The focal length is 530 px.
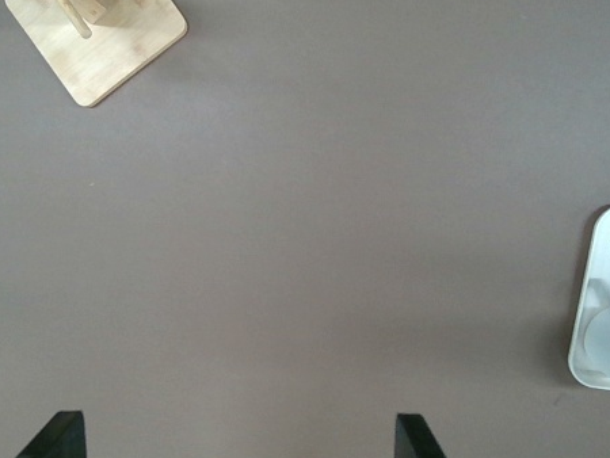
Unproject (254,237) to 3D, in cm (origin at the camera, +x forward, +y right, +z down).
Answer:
(63.5, -6.2, 1.1)

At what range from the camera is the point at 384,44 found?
611 mm

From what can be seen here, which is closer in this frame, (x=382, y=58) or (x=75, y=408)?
(x=382, y=58)

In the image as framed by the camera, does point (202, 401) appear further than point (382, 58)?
Yes

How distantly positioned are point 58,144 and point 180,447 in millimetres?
414

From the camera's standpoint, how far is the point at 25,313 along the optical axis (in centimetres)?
64.7

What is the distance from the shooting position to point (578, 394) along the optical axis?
25.69 inches

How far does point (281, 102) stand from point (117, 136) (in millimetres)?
202

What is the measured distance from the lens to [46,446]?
12.2cm

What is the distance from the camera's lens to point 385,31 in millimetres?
610

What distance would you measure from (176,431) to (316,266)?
0.282 m

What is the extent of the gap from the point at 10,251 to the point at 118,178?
0.561ft

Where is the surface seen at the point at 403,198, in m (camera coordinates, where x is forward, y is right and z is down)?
(0.629, 0.115, -0.036)

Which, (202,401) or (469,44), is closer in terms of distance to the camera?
(469,44)

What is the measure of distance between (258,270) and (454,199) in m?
0.247

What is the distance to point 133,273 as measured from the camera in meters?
0.641

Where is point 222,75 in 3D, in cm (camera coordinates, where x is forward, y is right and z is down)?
(61.6, -9.7, -18.0)

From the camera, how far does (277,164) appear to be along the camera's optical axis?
626 millimetres

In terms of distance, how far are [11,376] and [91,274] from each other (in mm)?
179

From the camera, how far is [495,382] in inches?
25.64

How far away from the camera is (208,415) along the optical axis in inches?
25.92
